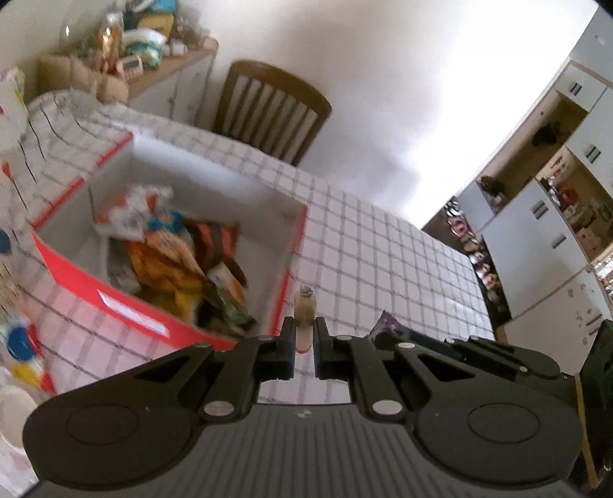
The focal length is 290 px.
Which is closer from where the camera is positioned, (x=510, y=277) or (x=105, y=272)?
(x=105, y=272)

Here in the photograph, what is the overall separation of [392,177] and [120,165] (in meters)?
1.187

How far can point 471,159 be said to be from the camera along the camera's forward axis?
1.129m

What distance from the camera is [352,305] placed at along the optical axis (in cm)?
44.8

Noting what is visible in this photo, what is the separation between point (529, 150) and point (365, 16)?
2.617 m

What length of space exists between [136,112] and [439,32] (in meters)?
1.039

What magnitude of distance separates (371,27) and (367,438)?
115.3 centimetres

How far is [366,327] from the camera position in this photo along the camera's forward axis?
1.424ft

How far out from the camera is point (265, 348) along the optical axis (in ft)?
0.318

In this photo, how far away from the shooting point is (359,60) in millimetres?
887

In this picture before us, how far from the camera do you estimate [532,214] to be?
71.49 inches

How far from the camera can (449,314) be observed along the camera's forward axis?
0.545 meters

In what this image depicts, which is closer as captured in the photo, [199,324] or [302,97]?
[199,324]

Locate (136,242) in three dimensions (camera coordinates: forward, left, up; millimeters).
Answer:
(267, 176, 13)

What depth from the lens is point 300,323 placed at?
0.135 m

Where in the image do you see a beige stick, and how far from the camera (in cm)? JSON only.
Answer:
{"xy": [305, 318], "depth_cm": 13.5}

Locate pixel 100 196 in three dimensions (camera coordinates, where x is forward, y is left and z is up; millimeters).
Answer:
(308, 269, 78)

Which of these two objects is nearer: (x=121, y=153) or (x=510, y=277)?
(x=121, y=153)
